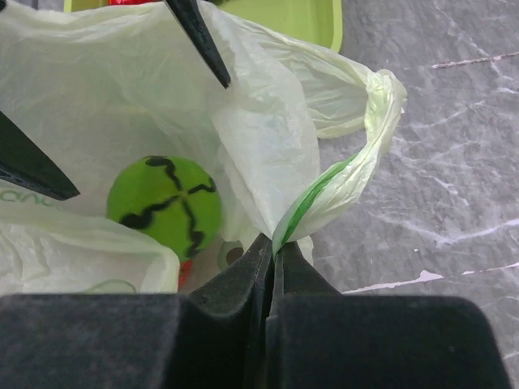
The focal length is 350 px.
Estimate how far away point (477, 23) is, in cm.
40.5
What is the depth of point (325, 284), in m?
0.088
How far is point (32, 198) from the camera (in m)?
0.203
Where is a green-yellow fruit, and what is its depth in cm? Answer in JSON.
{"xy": [164, 198], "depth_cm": 22.7}
